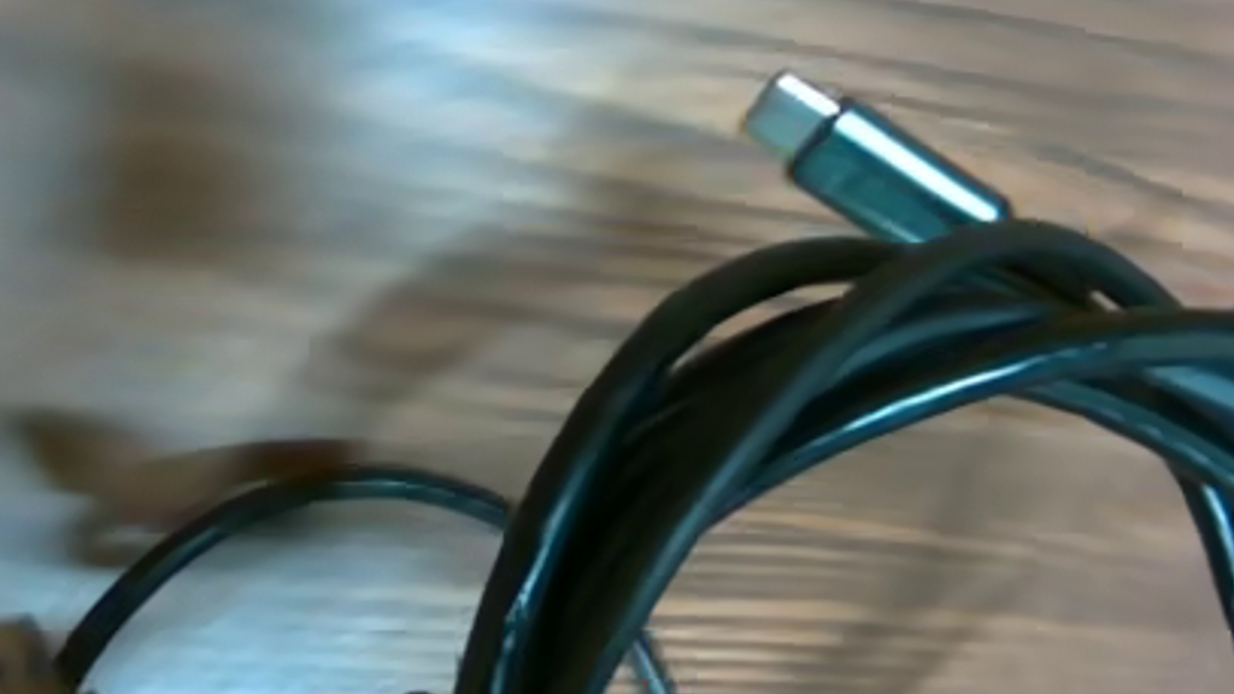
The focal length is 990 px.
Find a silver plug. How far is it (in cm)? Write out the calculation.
Pixel: (868, 159)
Edges: (843, 217), (900, 131)
Size in the image = sqrt((900 - 843)^2 + (217 - 131)^2) = 103 px
Actual size ≈ 1.6 cm
Depth = focal length * actual size / size in the image = 990 * 1.6 / 103 = 15.4 cm
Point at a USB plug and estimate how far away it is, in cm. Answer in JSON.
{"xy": [13, 689], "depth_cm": 12.6}
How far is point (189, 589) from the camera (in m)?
0.15
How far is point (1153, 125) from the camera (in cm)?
17.3
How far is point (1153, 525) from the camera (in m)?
0.20
